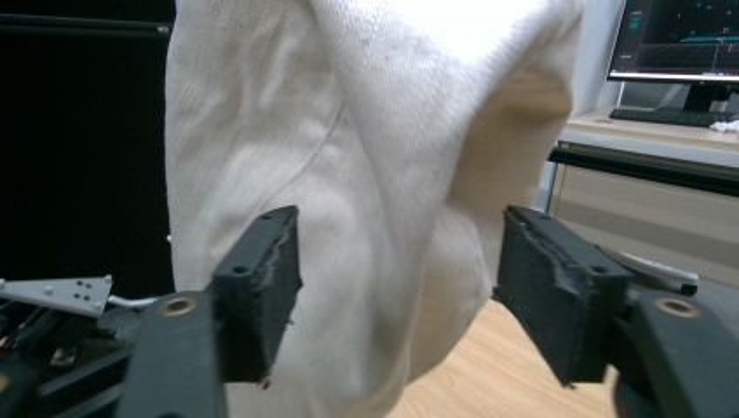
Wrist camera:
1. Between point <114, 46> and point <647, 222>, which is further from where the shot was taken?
point <647, 222>
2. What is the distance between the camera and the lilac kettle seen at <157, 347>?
not in frame
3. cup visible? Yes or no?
no
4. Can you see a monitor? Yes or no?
yes
